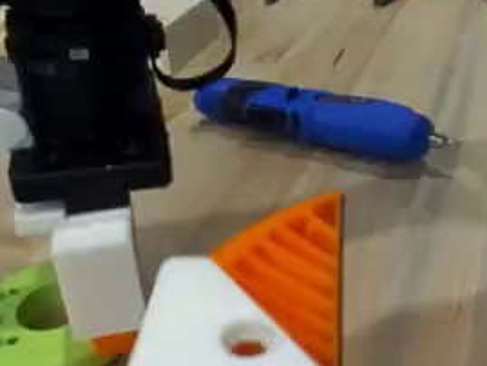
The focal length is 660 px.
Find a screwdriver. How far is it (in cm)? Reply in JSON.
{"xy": [362, 127], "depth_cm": 50.2}
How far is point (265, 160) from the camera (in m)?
0.524
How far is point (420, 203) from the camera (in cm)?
47.7
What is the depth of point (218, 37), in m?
0.739
